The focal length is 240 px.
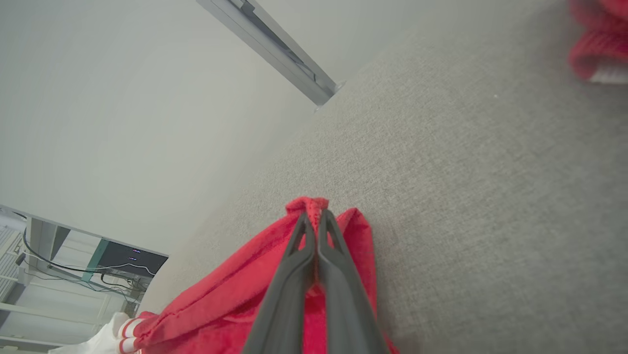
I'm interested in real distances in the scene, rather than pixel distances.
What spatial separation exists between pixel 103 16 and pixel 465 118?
66.7 centimetres

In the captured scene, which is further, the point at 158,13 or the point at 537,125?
the point at 158,13

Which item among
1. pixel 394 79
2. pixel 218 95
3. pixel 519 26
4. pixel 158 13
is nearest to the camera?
pixel 519 26

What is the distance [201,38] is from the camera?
1.622 feet

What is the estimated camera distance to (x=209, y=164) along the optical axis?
0.732m

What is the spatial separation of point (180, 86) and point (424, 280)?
649 millimetres

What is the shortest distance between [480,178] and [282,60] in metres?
0.533

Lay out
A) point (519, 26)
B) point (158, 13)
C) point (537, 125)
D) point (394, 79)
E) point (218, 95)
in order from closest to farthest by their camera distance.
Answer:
1. point (537, 125)
2. point (519, 26)
3. point (394, 79)
4. point (158, 13)
5. point (218, 95)

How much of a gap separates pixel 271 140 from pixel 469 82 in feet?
1.893

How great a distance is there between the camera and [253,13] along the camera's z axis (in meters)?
0.473

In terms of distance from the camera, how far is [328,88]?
1.929 feet

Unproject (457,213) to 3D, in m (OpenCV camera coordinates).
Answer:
(0.073, 0.009, 0.121)

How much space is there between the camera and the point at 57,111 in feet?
1.920

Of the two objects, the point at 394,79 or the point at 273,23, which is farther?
the point at 273,23

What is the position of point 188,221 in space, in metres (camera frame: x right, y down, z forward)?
(-0.474, 0.096, 0.923)

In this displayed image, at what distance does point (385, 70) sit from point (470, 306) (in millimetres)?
221

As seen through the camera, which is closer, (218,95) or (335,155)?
(335,155)

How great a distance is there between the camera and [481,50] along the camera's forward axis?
0.516 ft

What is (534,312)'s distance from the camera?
0.278 feet

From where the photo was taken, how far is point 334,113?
10.89 inches

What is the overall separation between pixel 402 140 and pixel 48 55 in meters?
0.761

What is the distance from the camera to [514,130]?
0.118 meters

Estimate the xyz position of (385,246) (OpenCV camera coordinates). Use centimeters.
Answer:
(4.3, 2.9, 14.2)
